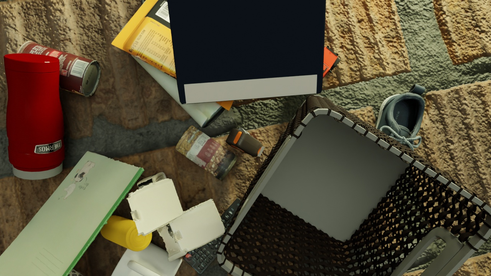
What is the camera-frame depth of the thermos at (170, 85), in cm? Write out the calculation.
Opposite edges: (134, 55), (206, 127)
Real span parallel to the image plane ≈ 18.8 cm
Span in the image = √((206 − 134)² + (127 − 55)²) = 102 px
Focal length ≈ 350 px
Distance from the camera = focal length × real span / span in the image = 350 × 18.8 / 102 = 64.5 cm
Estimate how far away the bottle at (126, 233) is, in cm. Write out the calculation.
Opposite edges: (104, 224), (149, 244)
Real span parallel to the image plane ≈ 8.2 cm
Span in the image = √((149 − 104)² + (244 − 224)²) = 49 px
Distance from the camera = focal length × real span / span in the image = 350 × 8.2 / 49 = 58.6 cm
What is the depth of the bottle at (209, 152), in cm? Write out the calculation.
Opposite edges: (182, 135), (231, 168)
Real span parallel to the image plane ≈ 11.0 cm
Span in the image = √((231 − 182)² + (168 − 135)²) = 59 px
Distance from the camera = focal length × real span / span in the image = 350 × 11.0 / 59 = 65.3 cm
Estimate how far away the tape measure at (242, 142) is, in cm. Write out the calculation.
Opposite edges: (229, 133), (263, 151)
Real span parallel to the image plane ≈ 7.1 cm
Span in the image = √((263 − 229)² + (151 − 133)²) = 38 px
Distance from the camera = focal length × real span / span in the image = 350 × 7.1 / 38 = 65.4 cm
